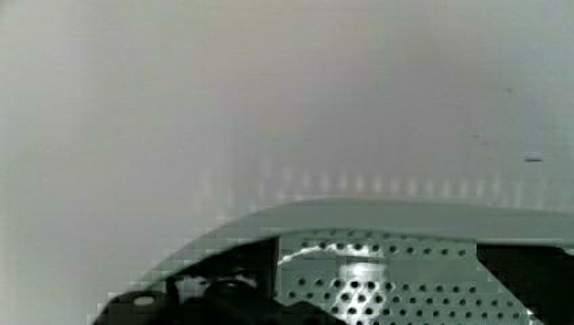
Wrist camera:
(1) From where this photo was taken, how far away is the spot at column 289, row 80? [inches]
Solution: The spot at column 289, row 80 appears at a camera distance of 11.2 in.
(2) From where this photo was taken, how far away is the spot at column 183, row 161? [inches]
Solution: The spot at column 183, row 161 appears at a camera distance of 11.2 in.
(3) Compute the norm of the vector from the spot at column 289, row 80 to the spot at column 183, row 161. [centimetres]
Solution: Going straight from the spot at column 289, row 80 to the spot at column 183, row 161 covers 9.1 cm.
